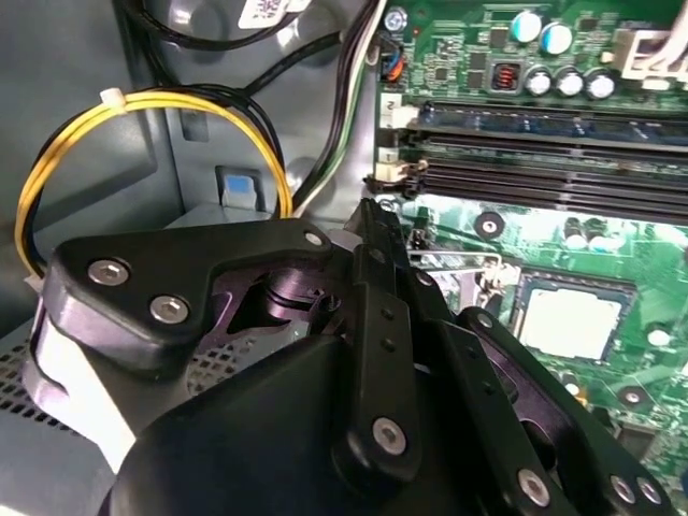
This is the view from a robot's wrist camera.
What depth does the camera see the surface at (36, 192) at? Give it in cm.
~13.3 centimeters
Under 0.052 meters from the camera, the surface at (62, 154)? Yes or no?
No
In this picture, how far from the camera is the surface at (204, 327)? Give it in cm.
~7.3 centimeters
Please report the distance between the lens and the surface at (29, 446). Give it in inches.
~4.0 inches
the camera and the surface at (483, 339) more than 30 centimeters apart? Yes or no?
No
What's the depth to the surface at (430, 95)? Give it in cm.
~15.6 centimeters
